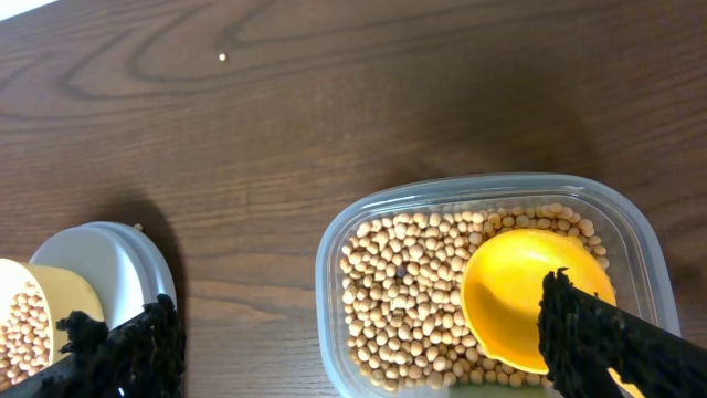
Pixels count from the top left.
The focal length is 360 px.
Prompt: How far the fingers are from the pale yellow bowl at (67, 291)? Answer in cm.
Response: 24.9 cm

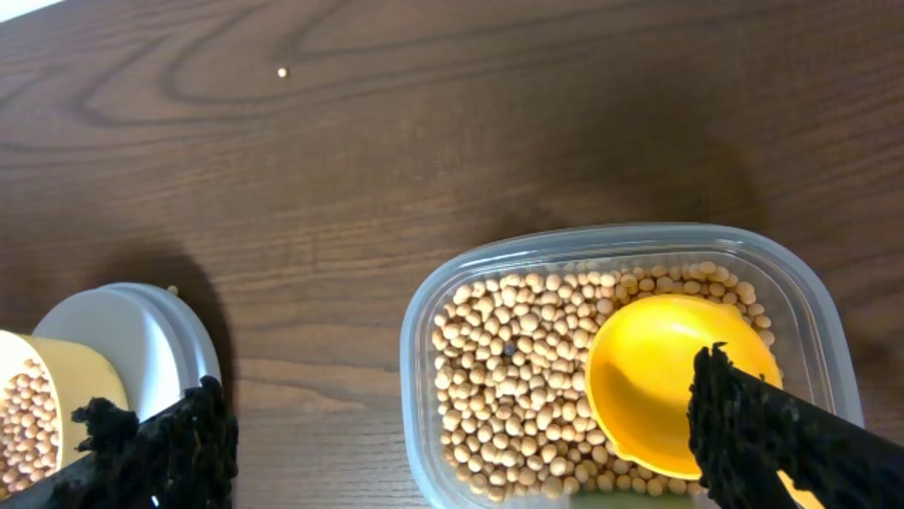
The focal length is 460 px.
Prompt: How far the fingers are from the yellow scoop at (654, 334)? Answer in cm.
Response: 11.8 cm

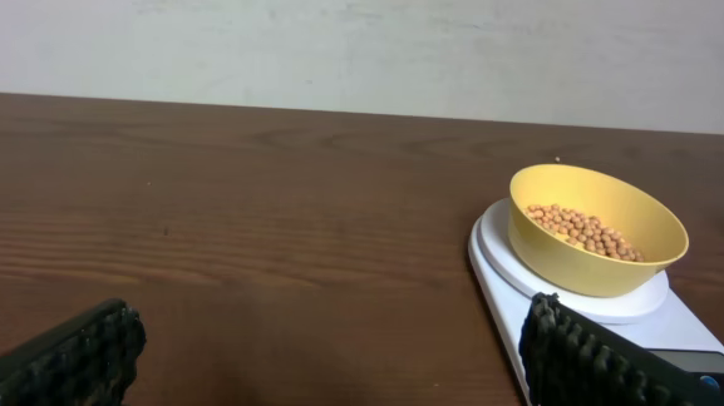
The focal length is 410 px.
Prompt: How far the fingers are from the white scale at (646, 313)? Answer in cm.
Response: 29.4 cm

